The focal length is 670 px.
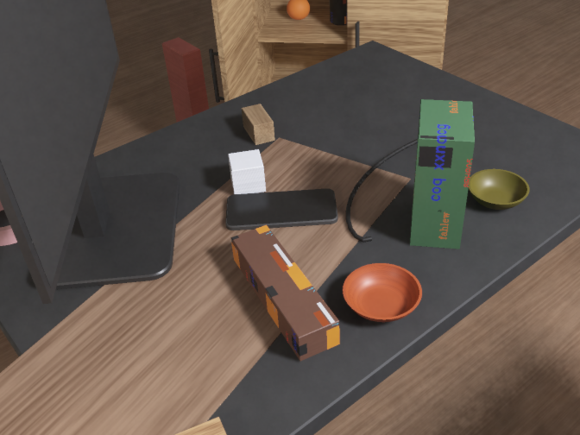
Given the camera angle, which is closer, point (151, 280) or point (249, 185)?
point (151, 280)

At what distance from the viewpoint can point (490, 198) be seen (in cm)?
90.5

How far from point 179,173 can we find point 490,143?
47.4 centimetres

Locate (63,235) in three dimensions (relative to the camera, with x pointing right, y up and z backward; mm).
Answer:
(-227, -18, -678)

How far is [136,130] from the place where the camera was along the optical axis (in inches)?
90.40

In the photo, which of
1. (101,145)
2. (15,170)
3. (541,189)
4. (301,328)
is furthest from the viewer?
(101,145)

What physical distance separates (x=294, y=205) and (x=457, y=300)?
259mm

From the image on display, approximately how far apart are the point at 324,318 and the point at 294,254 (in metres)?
0.154

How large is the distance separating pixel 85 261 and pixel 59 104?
219mm

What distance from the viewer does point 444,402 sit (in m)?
1.380

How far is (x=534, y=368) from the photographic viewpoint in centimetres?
143.2

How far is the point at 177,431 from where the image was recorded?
2.145 ft

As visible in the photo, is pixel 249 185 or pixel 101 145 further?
pixel 101 145

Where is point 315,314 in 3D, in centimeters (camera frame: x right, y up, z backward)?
(2.7, -10.3, -71.0)

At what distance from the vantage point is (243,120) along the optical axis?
3.533 feet

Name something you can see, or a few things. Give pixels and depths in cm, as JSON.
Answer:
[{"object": "monitor", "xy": [48, 136], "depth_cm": 66.1}, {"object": "box", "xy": [442, 173], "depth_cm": 76.7}, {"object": "bowl", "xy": [498, 188], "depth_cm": 92.0}, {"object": "block", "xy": [258, 124], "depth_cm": 102.7}]

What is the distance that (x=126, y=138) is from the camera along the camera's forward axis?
226.0cm

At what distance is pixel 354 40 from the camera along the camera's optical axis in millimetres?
1806
